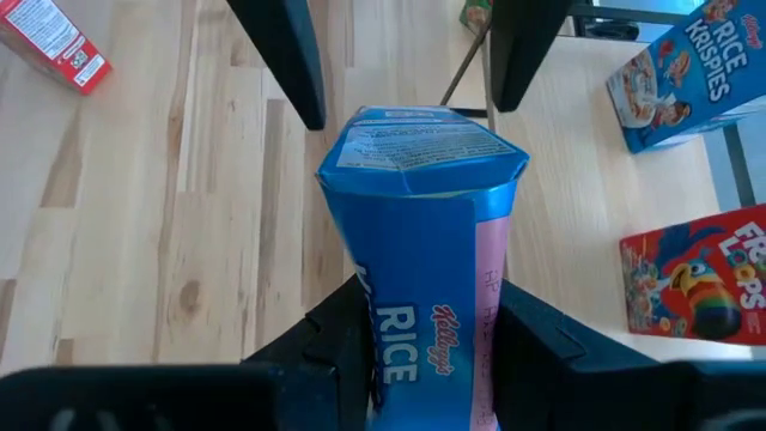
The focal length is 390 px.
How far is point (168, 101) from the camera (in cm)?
42.7
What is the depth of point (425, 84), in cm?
48.1
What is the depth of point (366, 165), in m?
0.08
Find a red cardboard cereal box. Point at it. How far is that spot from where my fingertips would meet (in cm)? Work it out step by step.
Where the fingertips would meet: at (427, 281), depth: about 10.9 cm
Red cardboard cereal box: at (692, 262), depth: about 24.1 cm
Ahead = object depth - fingertip depth = 24.1 - 10.9 = 13.2 cm
Right of the fingertips: about 17.9 cm
Down from the fingertips: about 1.1 cm
Straight-line distance = sqrt(ahead^2 + right^2 + down^2) = sqrt(13.2^2 + 17.9^2 + 1.1^2) = 22.3 cm
